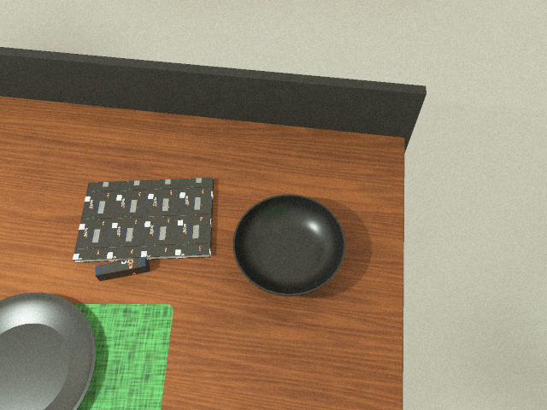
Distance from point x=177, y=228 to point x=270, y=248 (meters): 0.159
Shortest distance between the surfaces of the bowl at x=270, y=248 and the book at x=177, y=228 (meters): 0.049
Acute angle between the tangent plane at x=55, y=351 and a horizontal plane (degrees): 0
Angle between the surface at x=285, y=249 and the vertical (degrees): 90
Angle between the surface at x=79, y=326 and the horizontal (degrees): 25
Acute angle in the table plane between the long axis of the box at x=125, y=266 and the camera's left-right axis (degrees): 11
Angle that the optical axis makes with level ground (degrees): 59
